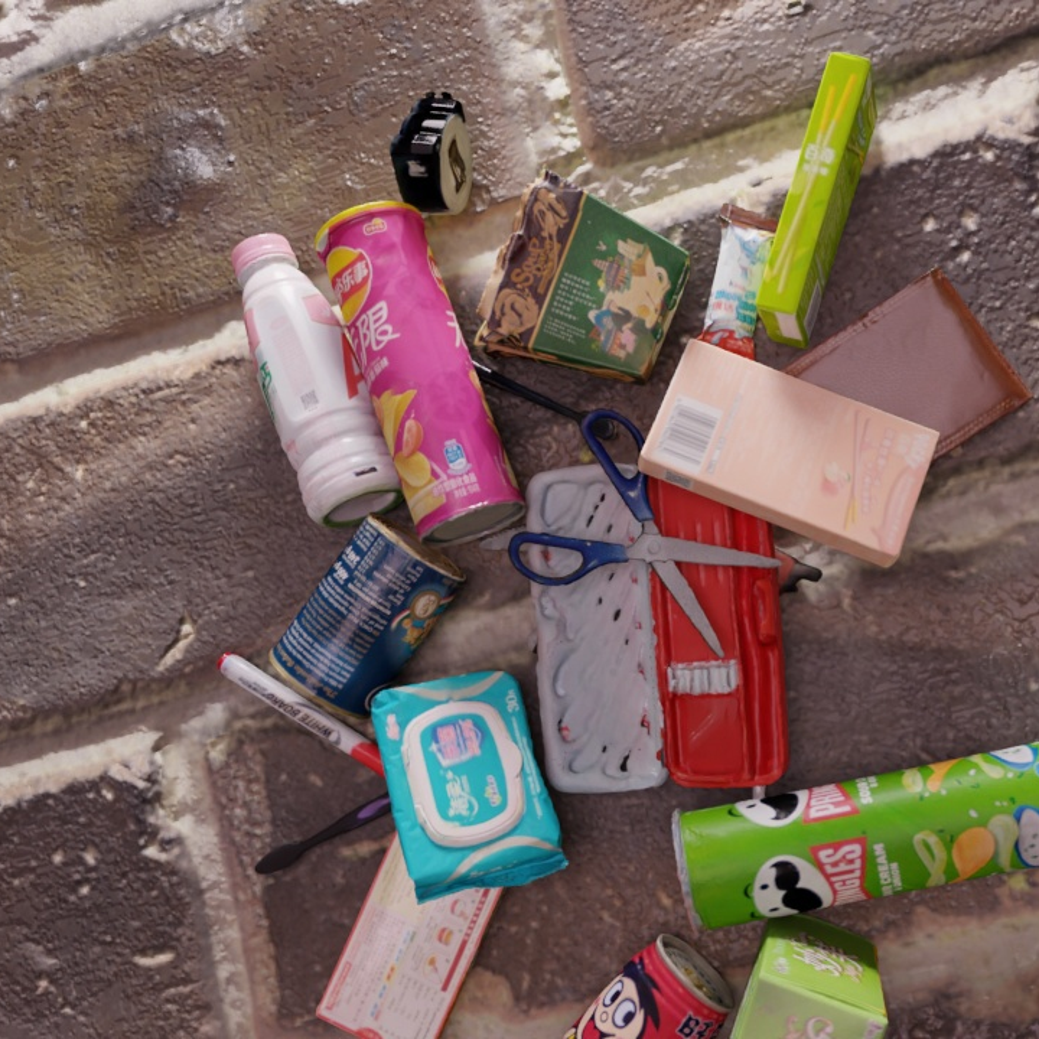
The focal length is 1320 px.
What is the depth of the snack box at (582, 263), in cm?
81.3
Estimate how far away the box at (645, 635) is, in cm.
80.3
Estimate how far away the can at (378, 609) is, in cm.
83.2
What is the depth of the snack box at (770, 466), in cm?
76.6
